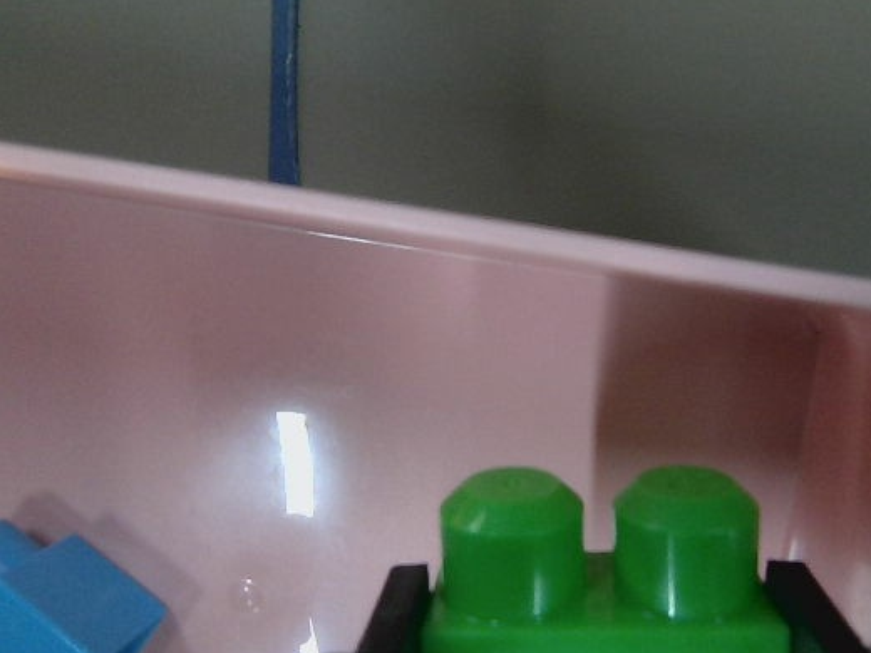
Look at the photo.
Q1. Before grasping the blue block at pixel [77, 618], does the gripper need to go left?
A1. yes

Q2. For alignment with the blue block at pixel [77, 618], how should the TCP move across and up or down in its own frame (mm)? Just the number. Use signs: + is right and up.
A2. (-140, -29)

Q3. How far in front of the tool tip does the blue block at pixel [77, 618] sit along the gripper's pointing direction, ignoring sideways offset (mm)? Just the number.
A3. 52

